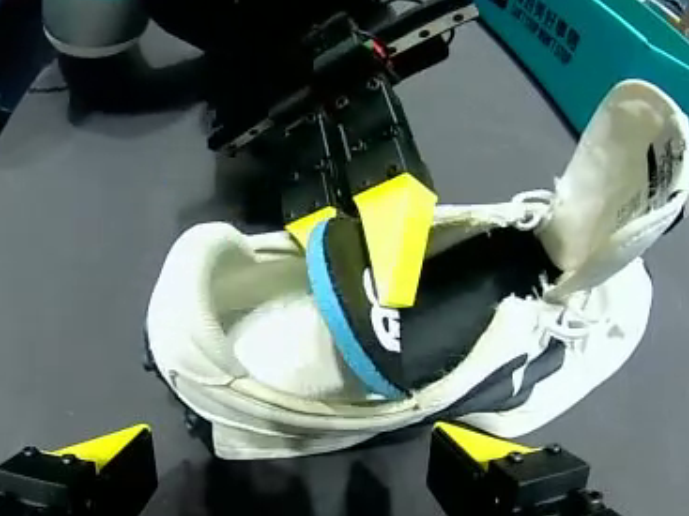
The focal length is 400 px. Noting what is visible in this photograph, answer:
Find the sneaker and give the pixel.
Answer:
(246, 327)

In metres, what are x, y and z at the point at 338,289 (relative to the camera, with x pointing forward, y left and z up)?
(0.110, 0.002, -0.009)

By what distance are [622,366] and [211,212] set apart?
0.309 m

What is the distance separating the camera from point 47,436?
6.35 inches

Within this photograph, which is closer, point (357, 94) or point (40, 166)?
point (357, 94)

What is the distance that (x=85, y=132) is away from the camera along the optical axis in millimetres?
293

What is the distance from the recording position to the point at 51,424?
16.6 cm

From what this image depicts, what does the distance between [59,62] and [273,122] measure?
43.2 cm

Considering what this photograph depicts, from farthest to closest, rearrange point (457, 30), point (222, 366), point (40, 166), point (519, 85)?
point (457, 30), point (519, 85), point (40, 166), point (222, 366)

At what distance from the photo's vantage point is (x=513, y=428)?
18.5cm

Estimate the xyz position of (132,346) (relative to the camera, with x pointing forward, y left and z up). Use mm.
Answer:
(199, 120, -49)

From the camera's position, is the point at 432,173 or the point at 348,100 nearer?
the point at 348,100

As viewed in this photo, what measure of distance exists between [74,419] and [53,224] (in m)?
0.151

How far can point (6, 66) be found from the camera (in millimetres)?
1569

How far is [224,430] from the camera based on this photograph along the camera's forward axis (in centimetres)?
16.0

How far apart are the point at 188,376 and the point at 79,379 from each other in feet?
0.435

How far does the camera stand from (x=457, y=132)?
12.95 inches

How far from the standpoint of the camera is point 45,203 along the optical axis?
0.247 metres
